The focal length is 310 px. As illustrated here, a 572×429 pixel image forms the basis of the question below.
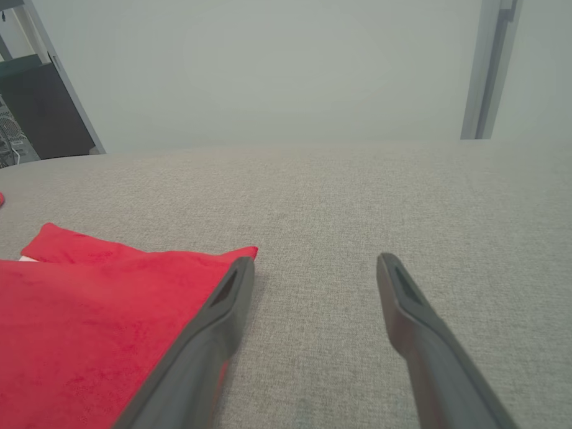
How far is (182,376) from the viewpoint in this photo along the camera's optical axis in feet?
0.211

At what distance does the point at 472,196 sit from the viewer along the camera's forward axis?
264mm

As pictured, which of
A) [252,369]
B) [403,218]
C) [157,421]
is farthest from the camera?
[403,218]

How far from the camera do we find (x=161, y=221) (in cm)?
29.9

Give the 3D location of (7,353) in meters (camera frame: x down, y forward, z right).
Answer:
(0.080, 0.176, -0.159)

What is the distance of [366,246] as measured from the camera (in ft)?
0.741

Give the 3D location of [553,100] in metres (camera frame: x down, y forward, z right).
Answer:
(-0.233, 0.585, 0.542)

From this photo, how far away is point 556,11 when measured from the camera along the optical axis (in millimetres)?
513

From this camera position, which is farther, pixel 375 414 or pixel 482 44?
pixel 482 44

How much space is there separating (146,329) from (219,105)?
2.280 ft

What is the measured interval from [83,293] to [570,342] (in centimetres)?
29.2

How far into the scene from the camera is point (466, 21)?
1.848 ft

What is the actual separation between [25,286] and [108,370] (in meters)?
0.103

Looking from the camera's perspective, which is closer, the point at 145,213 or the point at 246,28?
the point at 145,213

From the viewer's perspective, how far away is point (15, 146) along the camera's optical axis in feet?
4.453

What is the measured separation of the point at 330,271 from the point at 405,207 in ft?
0.331

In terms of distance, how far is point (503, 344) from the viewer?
151 millimetres

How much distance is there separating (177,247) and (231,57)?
0.589 m

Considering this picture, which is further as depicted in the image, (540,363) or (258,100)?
(258,100)

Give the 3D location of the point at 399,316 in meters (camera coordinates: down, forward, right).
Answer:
(0.027, 0.078, 0.030)

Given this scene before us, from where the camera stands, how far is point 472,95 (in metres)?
0.625

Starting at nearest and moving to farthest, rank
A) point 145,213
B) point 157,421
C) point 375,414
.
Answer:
1. point 157,421
2. point 375,414
3. point 145,213

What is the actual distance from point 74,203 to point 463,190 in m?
0.416
